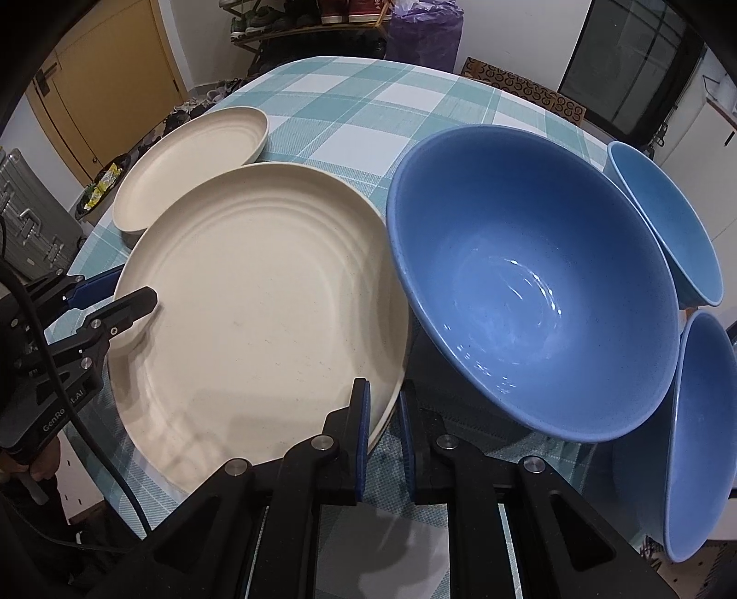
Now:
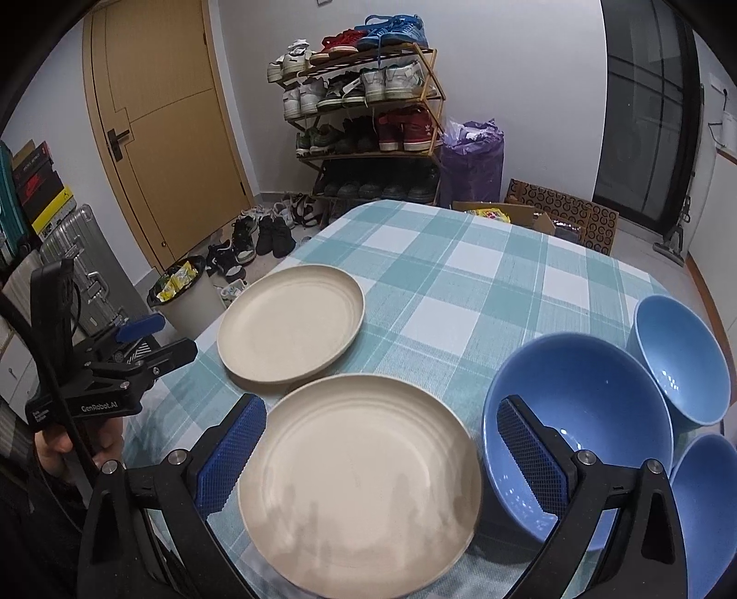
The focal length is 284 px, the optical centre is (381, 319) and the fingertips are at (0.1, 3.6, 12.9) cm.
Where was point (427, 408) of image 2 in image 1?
[337, 203]
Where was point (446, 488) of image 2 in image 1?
[360, 317]
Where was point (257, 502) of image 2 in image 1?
[130, 382]
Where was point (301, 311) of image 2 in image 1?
[203, 155]
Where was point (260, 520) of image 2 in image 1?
[132, 403]
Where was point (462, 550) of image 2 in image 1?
[389, 407]
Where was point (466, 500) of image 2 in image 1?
[385, 330]
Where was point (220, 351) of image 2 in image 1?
[114, 216]
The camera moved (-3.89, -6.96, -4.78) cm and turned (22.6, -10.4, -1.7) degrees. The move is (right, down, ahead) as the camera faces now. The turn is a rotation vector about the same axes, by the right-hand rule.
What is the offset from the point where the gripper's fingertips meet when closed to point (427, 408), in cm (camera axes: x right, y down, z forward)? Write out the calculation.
In image 1: (337, 203)
Lens distortion: too large to triangulate
Estimated depth ≈ 23.5 cm
Right of the camera ≈ 4.0 cm
Down from the camera ≈ 7.7 cm
Offset = (right, down, depth) - fingertips = (4.0, 7.7, 23.5) - (0.1, 3.6, 12.9) = (3.9, 4.1, 10.6) cm
Would the fingertips close on that exact spot? no
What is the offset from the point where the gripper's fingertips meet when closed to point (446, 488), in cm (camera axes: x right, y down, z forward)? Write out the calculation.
In image 1: (360, 317)
Lens distortion: too large to triangulate
Estimated depth ≈ 19.6 cm
Right of the camera ≈ 5.2 cm
Down from the camera ≈ 13.7 cm
Offset = (right, down, depth) - fingertips = (5.2, 13.7, 19.6) - (0.1, 3.6, 12.9) = (5.1, 10.1, 6.7) cm
Would the fingertips close on that exact spot? no
